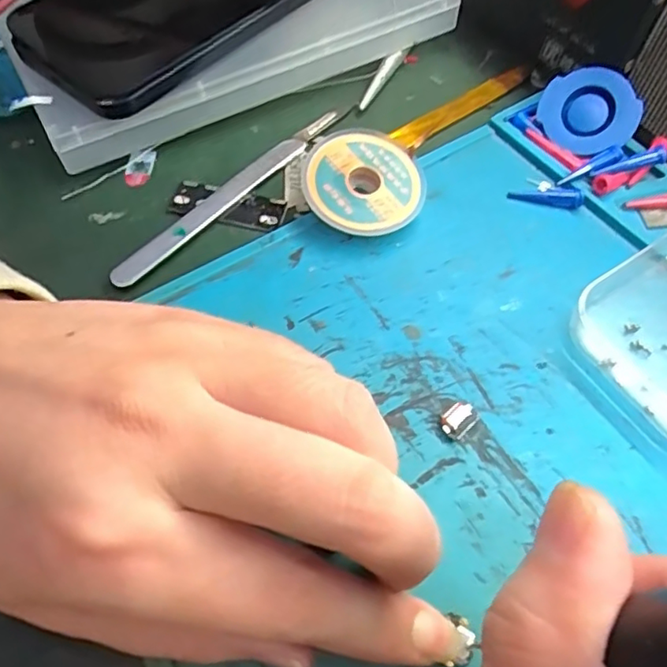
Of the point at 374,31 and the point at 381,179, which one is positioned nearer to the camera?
the point at 381,179

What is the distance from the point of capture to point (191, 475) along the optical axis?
11.4 cm

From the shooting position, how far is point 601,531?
0.335ft

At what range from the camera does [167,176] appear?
23.6 centimetres

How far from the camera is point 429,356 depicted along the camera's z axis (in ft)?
0.636

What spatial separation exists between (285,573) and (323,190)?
0.135m

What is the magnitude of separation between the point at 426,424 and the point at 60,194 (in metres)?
0.168

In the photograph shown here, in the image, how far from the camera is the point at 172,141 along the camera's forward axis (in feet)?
0.803

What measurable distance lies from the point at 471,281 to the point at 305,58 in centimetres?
12.0

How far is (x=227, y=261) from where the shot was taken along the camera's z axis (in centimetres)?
21.3

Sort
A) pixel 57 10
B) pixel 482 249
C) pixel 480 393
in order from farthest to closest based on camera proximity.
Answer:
pixel 57 10
pixel 482 249
pixel 480 393

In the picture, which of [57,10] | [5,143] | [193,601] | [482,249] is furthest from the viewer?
[57,10]

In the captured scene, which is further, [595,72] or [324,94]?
[324,94]

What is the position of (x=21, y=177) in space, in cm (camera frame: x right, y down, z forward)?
(-12.7, -6.3, 23.9)

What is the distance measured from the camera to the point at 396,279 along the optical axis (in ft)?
0.688

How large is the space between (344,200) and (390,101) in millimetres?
78

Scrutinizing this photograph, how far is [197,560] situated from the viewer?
11.5 cm

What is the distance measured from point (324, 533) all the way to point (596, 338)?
125mm

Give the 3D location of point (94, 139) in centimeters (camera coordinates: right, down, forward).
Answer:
(-9.1, -7.4, 22.3)

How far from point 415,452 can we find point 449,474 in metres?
0.012

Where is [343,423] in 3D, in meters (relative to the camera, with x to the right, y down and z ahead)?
(0.002, 0.019, 0.125)

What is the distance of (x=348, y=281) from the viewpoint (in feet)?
0.687

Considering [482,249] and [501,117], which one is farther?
[501,117]
